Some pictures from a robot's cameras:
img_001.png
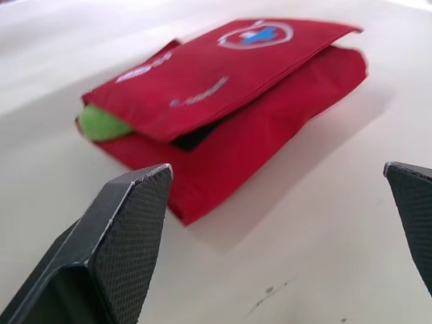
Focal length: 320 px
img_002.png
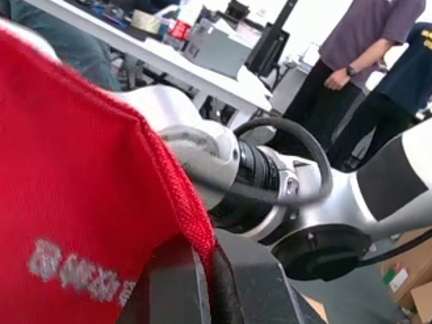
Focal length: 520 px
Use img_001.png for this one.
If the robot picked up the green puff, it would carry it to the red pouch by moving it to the right in the frame.
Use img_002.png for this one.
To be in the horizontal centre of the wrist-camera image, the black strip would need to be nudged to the left.
